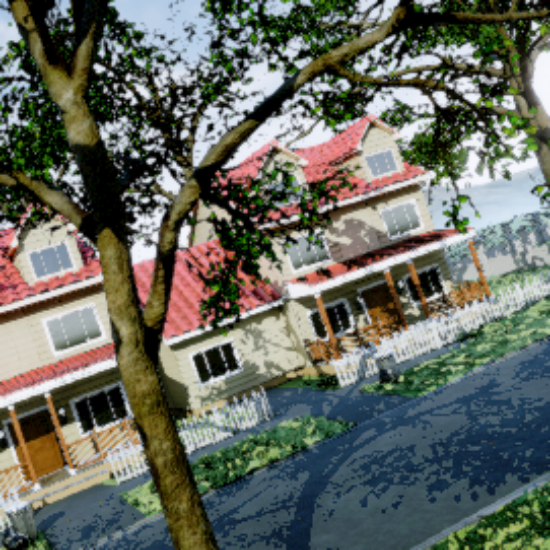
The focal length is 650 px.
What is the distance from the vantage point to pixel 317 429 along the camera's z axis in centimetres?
1827

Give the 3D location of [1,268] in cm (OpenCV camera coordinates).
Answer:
(-1008, -22, 2248)

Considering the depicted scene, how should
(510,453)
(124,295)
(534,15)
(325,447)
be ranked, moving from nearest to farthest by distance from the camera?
(124,295)
(534,15)
(510,453)
(325,447)

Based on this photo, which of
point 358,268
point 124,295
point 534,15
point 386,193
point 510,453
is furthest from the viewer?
point 386,193

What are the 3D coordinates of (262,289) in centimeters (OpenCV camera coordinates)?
(-67, 63, 2713)

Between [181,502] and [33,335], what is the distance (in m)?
16.6

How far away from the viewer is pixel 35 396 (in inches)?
830

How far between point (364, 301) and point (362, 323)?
96 cm

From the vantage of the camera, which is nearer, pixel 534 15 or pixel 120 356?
pixel 120 356

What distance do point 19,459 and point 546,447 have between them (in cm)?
1580

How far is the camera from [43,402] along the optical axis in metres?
21.2

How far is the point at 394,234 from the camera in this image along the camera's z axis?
29.4 meters

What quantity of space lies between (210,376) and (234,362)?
46.9 inches

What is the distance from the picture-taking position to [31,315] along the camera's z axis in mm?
21441

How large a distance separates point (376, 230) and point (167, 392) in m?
11.2

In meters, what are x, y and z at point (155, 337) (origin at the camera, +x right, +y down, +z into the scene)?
(-1.28, 0.67, 6.68)

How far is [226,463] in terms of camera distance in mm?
17377

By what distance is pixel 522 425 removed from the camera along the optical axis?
14.4m

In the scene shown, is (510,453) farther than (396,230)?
No

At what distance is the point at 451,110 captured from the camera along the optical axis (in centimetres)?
770

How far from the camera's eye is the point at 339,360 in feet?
75.5

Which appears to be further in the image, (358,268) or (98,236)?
(358,268)

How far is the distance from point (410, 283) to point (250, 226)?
846 inches
